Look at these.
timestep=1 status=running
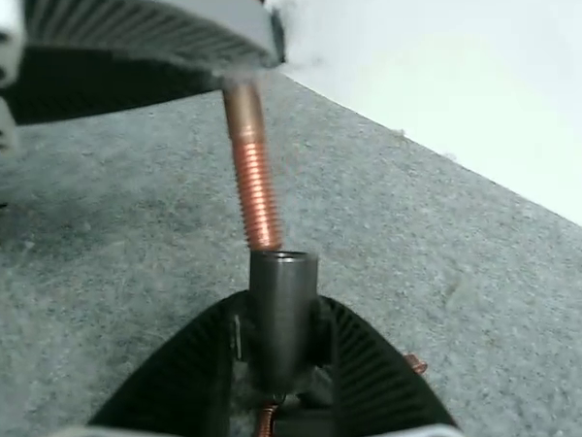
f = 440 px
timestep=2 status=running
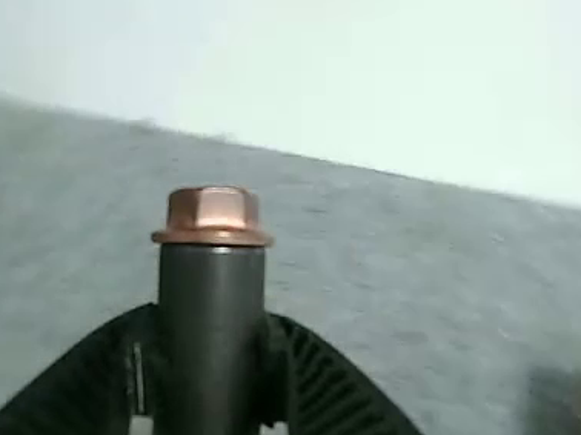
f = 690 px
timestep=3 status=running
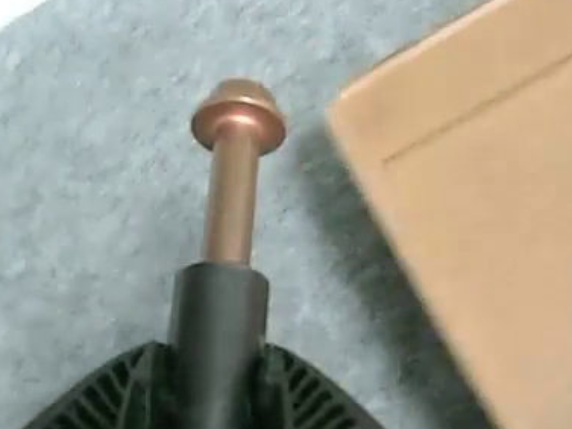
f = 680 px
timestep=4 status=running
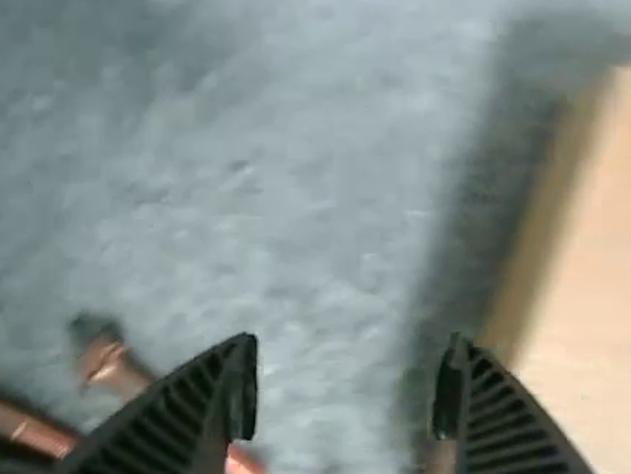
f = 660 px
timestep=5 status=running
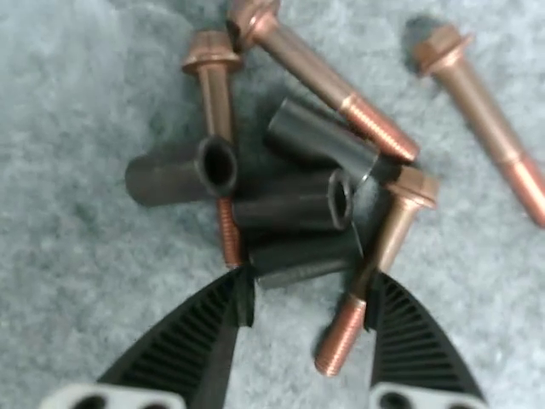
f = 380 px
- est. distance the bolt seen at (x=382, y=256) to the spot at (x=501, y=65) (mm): 71
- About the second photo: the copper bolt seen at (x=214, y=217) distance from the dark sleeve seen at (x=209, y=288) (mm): 13
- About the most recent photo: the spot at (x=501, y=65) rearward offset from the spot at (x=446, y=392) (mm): 45
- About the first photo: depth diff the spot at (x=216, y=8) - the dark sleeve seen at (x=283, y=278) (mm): -30
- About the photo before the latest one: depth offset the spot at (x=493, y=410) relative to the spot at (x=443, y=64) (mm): -119
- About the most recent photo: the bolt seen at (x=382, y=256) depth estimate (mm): 124
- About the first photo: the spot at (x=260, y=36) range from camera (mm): 96
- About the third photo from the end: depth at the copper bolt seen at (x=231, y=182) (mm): 137
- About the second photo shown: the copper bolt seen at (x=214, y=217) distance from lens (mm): 122
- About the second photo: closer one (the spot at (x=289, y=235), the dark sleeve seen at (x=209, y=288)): dark sleeve seen at (x=209, y=288)
